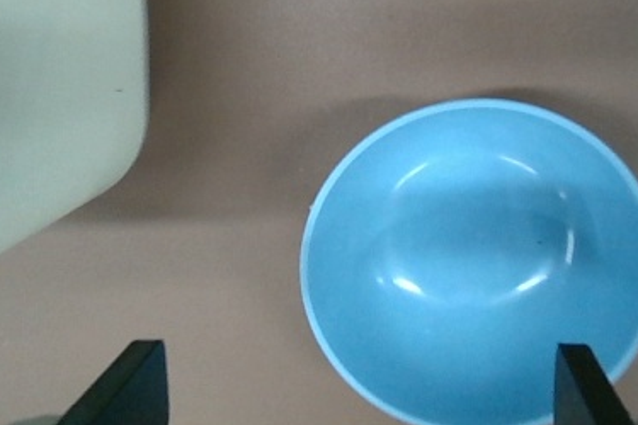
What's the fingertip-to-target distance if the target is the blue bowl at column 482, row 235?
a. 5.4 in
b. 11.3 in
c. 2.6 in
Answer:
a
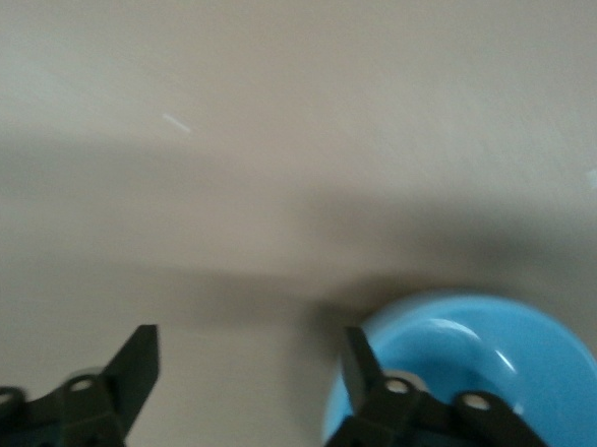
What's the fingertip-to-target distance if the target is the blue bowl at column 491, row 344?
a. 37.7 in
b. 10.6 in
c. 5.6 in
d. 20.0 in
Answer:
c
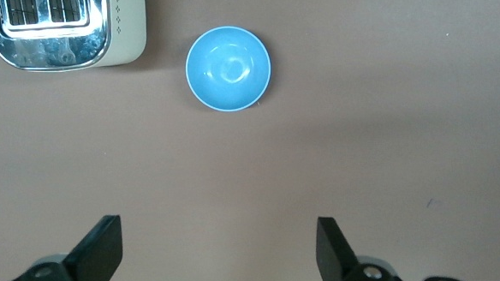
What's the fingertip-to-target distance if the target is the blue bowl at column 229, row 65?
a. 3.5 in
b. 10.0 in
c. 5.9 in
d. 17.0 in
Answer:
d
